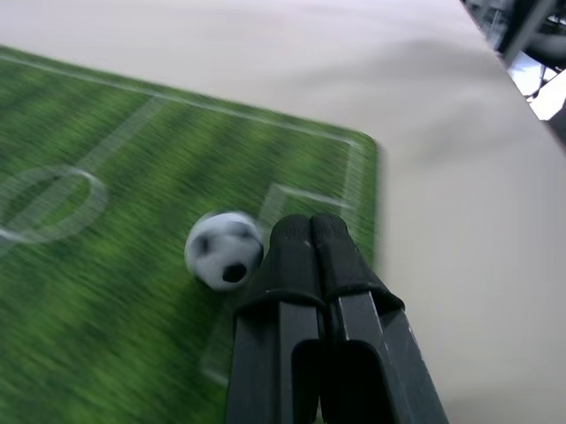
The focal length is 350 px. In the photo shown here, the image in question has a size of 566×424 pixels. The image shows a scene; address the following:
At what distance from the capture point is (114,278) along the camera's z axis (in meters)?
0.10

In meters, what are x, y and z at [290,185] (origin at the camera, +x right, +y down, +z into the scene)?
(0.003, -0.011, 0.137)

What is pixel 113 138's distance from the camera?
146 millimetres

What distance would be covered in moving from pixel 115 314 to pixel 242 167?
0.07 m

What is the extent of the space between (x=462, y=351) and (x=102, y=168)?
0.447 feet

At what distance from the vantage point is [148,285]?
10.0 centimetres

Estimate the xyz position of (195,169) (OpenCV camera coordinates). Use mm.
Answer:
(-35, -18, 138)

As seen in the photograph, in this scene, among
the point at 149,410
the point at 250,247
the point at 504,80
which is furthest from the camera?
the point at 504,80

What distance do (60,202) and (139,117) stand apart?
2.28 inches

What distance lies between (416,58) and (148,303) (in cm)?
25.4

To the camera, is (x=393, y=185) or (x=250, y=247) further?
(x=393, y=185)

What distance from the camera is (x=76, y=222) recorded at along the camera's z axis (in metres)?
0.11

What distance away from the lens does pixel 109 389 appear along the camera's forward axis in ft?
0.27

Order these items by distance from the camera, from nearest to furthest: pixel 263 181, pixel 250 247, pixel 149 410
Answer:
pixel 149 410 → pixel 250 247 → pixel 263 181

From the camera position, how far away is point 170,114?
16.2 centimetres

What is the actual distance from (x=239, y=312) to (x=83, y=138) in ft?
0.38

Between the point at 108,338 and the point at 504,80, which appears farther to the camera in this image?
the point at 504,80

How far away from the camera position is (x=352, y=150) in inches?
6.24

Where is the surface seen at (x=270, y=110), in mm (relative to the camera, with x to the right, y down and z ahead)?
(-6, -51, 173)

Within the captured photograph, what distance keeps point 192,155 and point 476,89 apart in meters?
0.20

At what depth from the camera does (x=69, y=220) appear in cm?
11.3

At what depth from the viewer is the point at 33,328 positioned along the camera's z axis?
0.09 meters

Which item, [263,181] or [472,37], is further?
[472,37]
